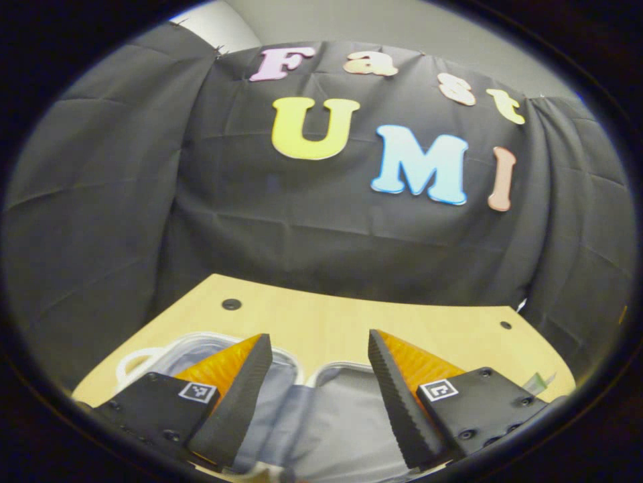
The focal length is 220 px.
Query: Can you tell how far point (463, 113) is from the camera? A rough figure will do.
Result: 0.60 m
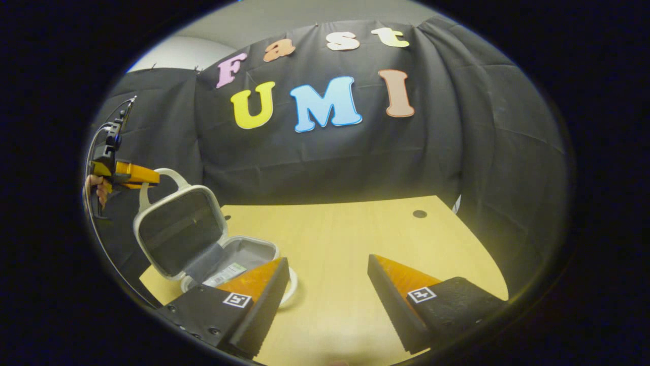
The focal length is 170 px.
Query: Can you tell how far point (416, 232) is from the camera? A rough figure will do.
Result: 0.44 m
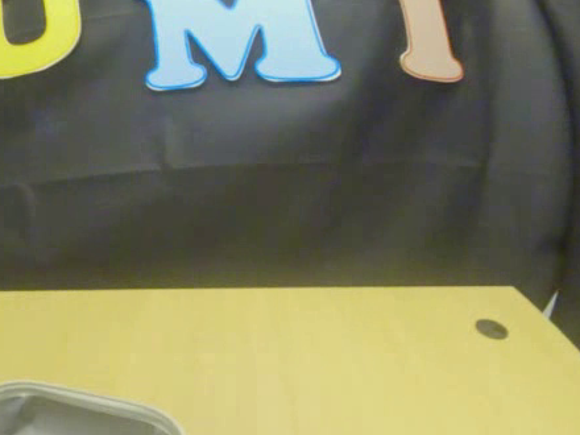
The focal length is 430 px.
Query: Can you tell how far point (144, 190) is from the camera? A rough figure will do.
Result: 0.75 m
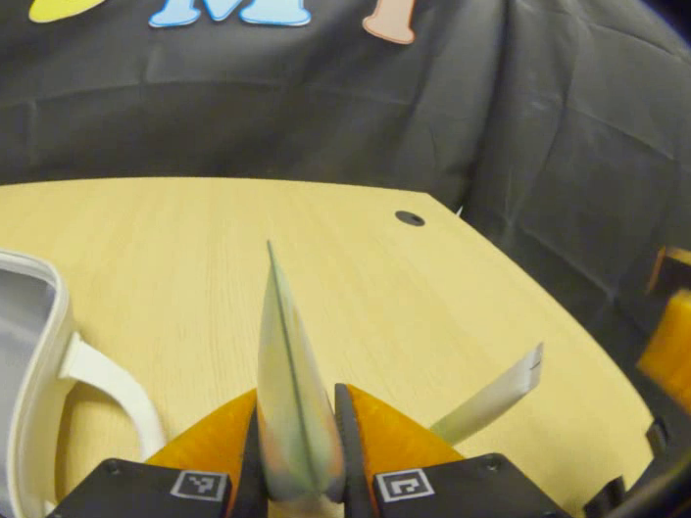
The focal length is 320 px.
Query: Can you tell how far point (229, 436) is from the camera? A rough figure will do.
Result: 0.09 m
